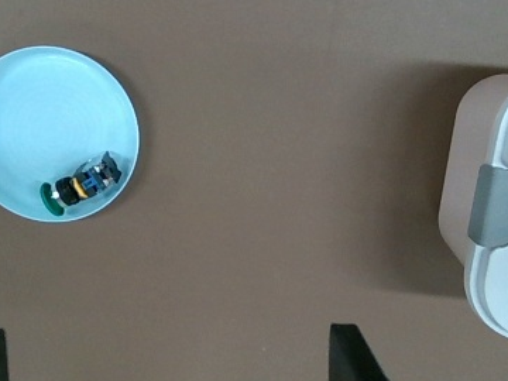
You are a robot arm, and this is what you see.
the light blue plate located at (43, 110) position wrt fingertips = Left 160 mm, then up 47 mm, then forward 411 mm.
